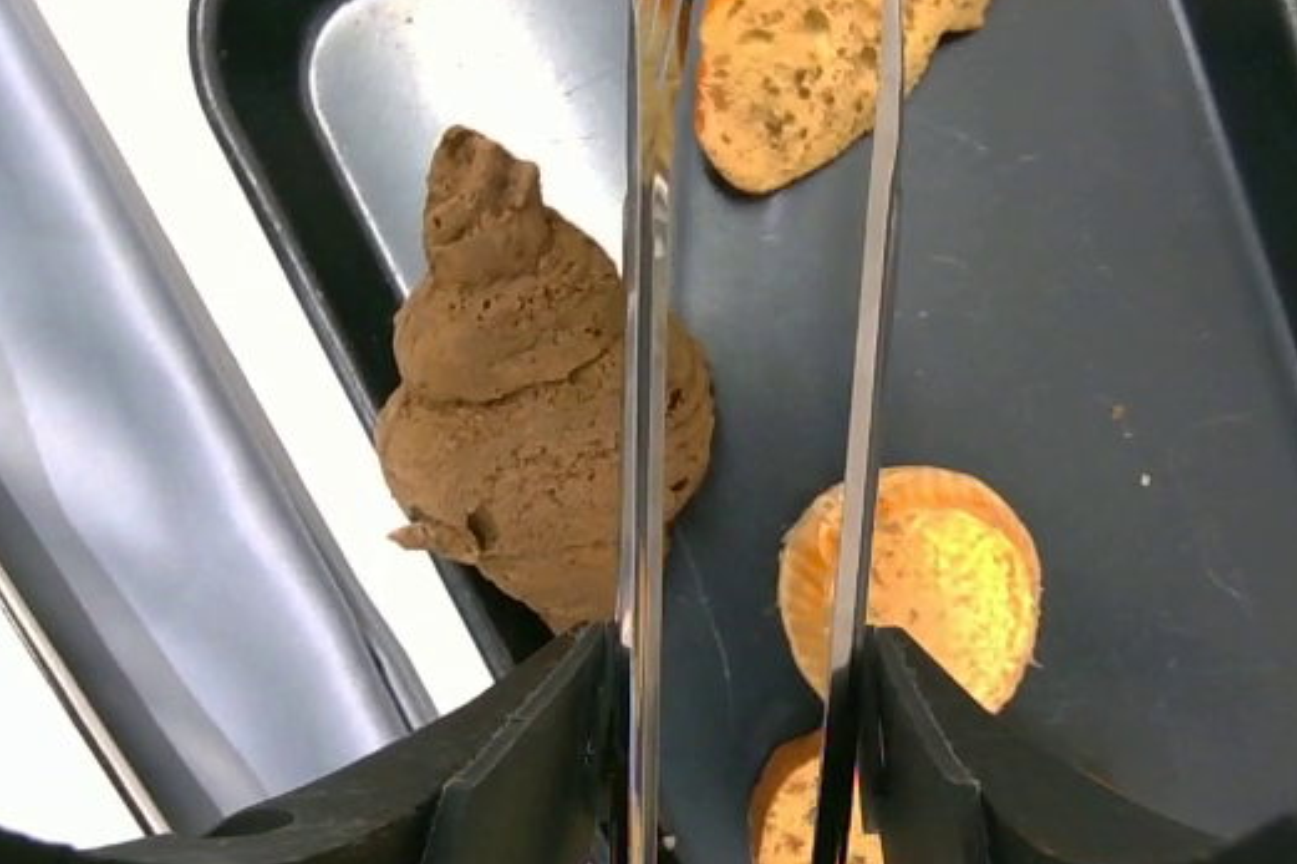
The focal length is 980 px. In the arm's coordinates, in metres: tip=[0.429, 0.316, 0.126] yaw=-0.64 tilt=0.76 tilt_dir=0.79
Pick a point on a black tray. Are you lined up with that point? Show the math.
Black tray: at (1148, 339)
Spot straight below the gripper: (702, 545)
Error right in the image ≈ 0.119 m
Error up in the image ≈ 0.054 m
Image right, in the arm's axes = (cos(yaw), sin(yaw)) = (cos(-0.64), sin(-0.64)) = (0.802, -0.597)
Image up, in the arm's axes = (-sin(yaw), cos(yaw)) = (0.597, 0.802)
Move = error right × image right + error up × image up = 0.119 × (0.802, -0.597) + 0.054 × (0.597, 0.802) = (0.128, -0.028) m
New position = tip + move = (0.429, 0.316) + (0.128, -0.028) = (0.557, 0.288) m
Length of the move = √(0.128² + (-0.028)²) = 0.131 m
Lined up (within 0.02 m)? 0.131 ≥ 0.02, so no
